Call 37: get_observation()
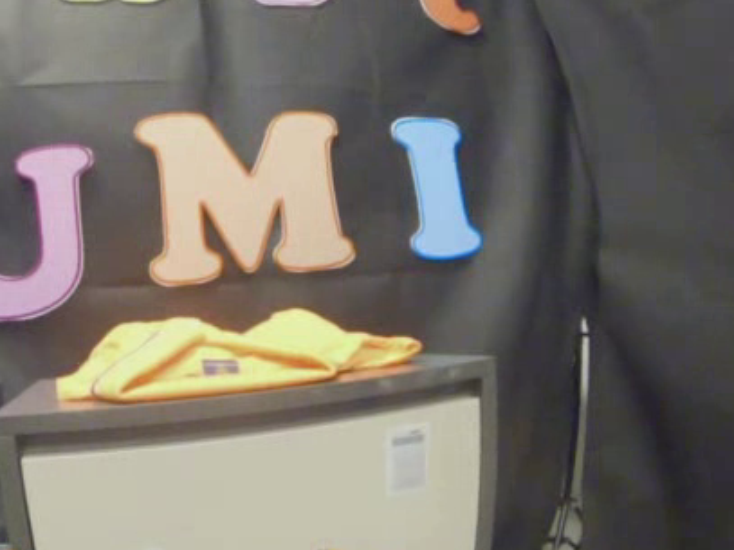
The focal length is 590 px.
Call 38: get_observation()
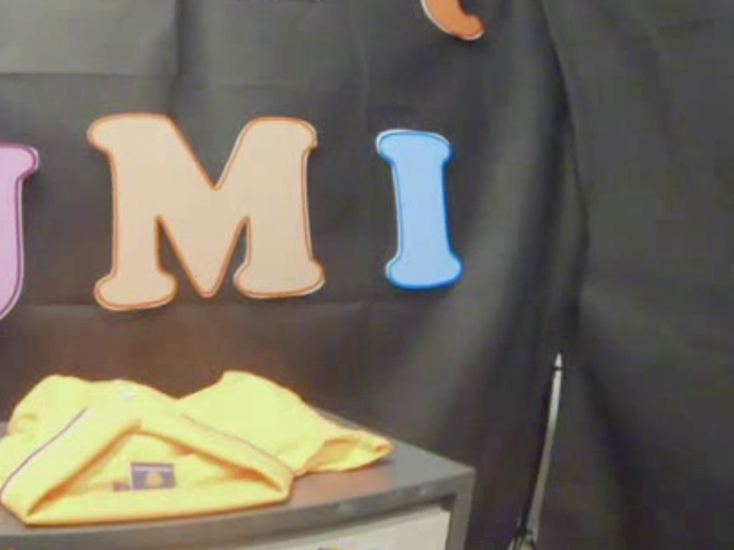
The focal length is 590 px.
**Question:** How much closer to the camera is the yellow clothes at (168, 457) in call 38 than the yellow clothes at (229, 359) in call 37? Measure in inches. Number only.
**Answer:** 3.5

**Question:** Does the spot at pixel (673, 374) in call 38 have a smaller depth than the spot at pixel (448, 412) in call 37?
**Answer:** no

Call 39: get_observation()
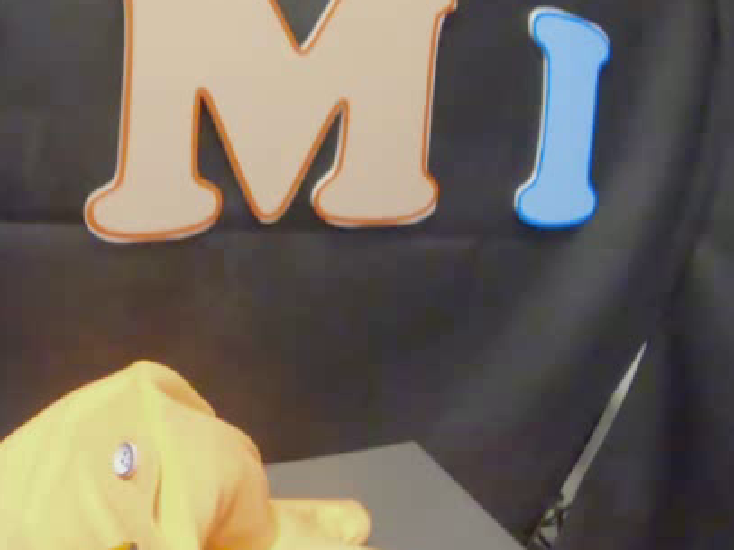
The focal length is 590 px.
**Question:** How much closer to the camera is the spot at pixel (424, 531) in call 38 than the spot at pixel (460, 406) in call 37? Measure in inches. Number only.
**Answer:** 3.2

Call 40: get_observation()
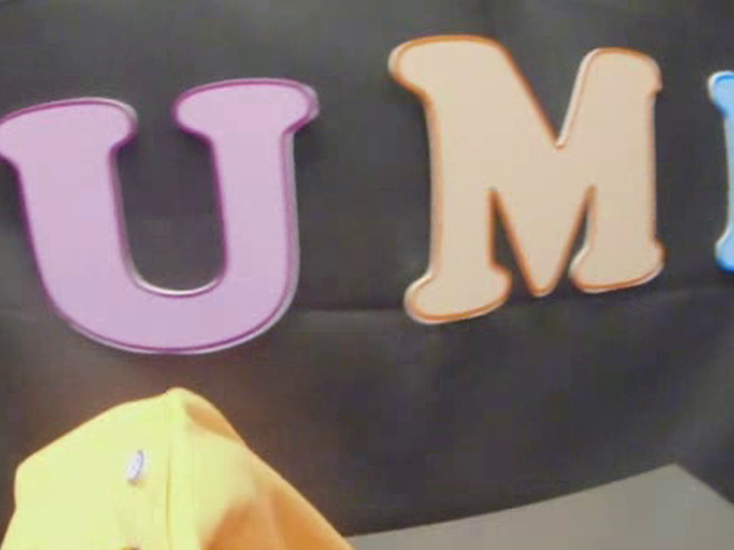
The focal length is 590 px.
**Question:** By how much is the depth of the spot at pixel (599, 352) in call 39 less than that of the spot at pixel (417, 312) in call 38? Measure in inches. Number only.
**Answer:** 5.7

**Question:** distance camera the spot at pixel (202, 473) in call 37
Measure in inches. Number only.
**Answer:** 13.7

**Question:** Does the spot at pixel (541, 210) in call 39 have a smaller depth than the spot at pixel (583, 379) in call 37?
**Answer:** yes

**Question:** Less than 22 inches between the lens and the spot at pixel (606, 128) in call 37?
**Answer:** no

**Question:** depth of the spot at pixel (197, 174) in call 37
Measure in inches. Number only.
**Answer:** 33.2

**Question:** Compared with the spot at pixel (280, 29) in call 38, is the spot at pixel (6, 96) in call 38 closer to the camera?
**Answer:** yes

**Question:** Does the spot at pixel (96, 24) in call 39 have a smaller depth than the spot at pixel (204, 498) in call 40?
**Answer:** no

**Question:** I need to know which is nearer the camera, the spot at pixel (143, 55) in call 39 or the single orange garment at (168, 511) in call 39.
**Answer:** single orange garment at (168, 511) in call 39

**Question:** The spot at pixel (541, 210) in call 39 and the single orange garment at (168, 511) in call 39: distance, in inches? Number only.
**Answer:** 23.0

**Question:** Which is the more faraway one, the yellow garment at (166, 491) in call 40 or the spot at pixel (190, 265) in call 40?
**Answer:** spot at pixel (190, 265) in call 40

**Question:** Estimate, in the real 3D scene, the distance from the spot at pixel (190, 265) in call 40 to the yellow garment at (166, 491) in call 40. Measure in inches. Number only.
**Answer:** 17.2

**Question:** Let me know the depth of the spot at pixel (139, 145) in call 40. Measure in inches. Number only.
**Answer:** 19.9

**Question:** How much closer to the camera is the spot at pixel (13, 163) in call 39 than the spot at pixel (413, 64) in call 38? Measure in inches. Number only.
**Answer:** 21.9

